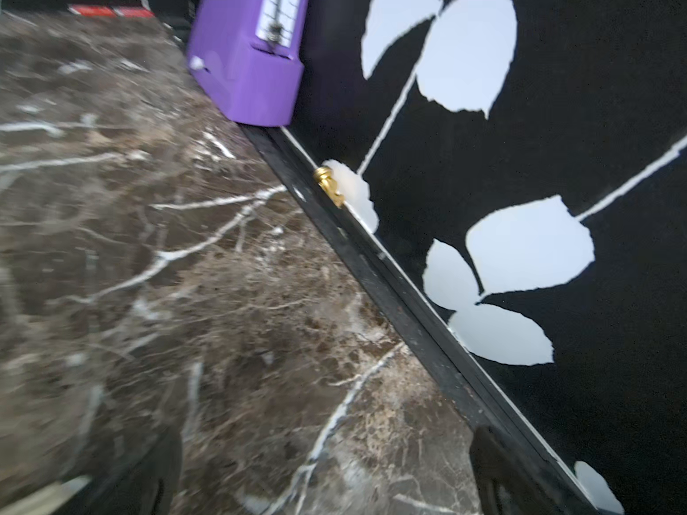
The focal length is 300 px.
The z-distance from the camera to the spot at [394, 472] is 19 cm.
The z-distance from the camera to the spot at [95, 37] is 29 cm.
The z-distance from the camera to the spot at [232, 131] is 29 cm.
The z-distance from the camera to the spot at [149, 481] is 7 cm.
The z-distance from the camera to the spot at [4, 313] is 15 cm.
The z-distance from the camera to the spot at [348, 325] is 23 cm.
